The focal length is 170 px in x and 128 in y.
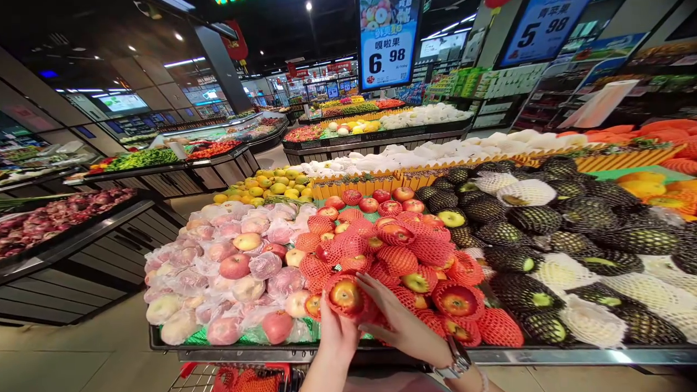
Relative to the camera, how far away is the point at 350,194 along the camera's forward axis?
2.462 feet

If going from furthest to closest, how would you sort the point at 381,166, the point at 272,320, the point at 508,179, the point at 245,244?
1. the point at 381,166
2. the point at 508,179
3. the point at 245,244
4. the point at 272,320

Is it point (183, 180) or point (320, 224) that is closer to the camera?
point (320, 224)

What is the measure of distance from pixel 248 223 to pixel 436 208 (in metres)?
0.68

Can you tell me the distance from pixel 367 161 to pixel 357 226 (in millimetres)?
606

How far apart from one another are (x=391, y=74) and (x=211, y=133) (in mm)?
6818

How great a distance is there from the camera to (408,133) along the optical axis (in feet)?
8.88

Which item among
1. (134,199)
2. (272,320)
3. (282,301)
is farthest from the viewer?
(134,199)

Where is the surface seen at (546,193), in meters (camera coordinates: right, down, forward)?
(0.489, -0.006, 0.511)

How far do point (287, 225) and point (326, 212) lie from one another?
0.527 feet

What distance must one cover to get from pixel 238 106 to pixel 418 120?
2604mm

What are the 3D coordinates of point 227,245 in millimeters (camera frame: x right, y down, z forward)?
(-385, 209, 500)

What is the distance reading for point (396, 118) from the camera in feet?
8.60

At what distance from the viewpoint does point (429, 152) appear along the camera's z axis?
3.667 ft

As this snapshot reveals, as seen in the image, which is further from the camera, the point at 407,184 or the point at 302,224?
the point at 407,184

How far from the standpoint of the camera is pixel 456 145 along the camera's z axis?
3.639 ft

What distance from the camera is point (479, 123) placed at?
5.10m

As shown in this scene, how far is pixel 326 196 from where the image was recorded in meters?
0.81

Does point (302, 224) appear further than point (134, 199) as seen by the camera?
No

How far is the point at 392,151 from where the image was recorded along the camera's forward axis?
1.24 metres

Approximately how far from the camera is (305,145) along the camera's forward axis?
240.4cm

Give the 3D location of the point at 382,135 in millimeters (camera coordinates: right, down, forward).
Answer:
(457, -1135, 2575)

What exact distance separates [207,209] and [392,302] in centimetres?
84.6
